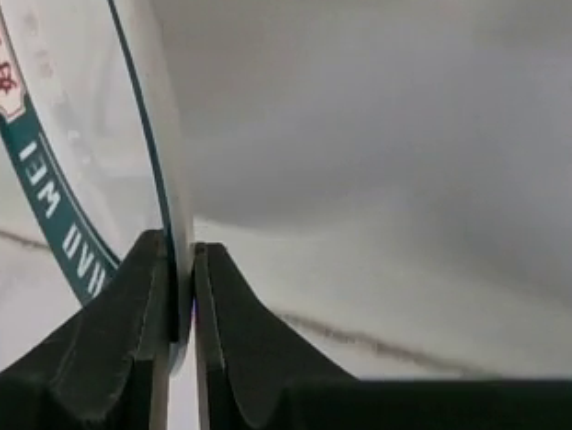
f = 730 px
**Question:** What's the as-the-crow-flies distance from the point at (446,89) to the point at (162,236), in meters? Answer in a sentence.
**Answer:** I get 0.101 m.

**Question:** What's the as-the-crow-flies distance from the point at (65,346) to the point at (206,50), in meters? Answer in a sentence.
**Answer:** I get 0.170 m.

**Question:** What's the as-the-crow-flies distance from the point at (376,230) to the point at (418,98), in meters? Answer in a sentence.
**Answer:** I get 0.054 m.

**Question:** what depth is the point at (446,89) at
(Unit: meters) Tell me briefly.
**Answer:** 0.202 m or so.

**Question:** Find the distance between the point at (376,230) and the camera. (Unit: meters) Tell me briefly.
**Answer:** Somewhere near 0.245 m.

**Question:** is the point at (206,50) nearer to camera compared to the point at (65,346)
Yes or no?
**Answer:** no

